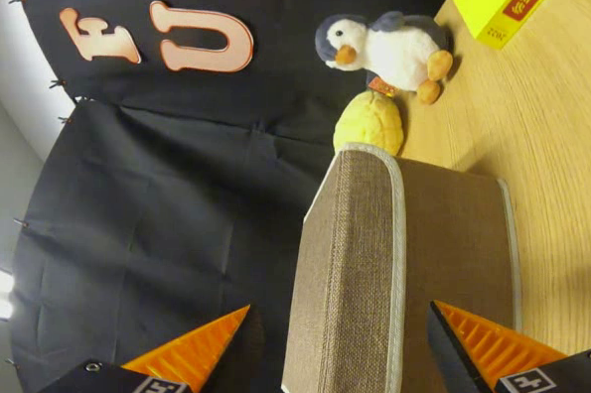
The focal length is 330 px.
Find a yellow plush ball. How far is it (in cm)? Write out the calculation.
Pixel: (369, 122)
Edge pixels: (339, 119), (403, 123)
Apparent size = sqrt((403 - 339)^2 + (123 - 119)^2) = 64 px
Physical size: about 12.2 cm
Distance from the camera = focal length * physical size / apparent size = 330 * 12.2 / 64 = 62.9 cm
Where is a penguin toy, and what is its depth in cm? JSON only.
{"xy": [389, 49], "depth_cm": 46.7}
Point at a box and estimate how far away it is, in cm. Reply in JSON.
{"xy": [379, 283], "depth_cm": 21.4}
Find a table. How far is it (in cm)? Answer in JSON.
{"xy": [588, 74], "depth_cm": 21.1}
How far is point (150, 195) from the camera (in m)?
1.077
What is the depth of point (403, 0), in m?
0.632
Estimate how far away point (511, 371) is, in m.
0.076
